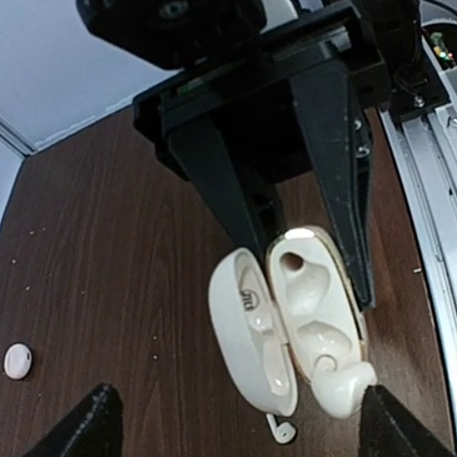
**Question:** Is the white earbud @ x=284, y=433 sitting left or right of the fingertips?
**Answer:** right

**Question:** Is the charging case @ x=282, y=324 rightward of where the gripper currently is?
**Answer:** yes

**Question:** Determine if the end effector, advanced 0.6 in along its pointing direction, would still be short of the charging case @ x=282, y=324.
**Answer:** yes

